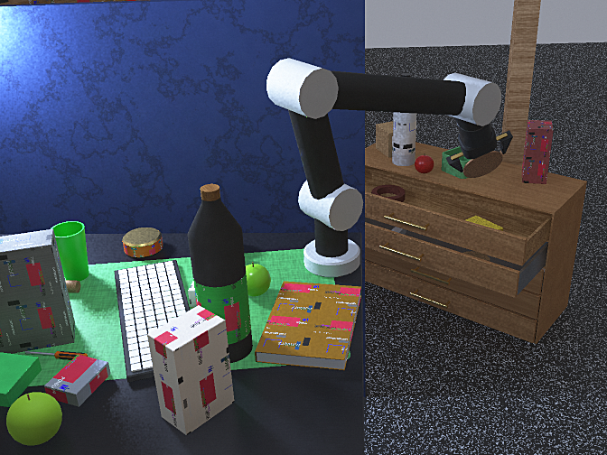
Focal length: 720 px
lens-to-keyboard seen at <146, 310> distance (m) = 1.36
camera depth of the point at <16, 363> (m) = 1.21
camera range to the box seen at <14, 292> (m) = 1.23
viewer distance to the coaster seen at <482, 164> (m) = 1.72
the keyboard seen at <146, 310> → the point at <208, 188> length (m) = 0.35
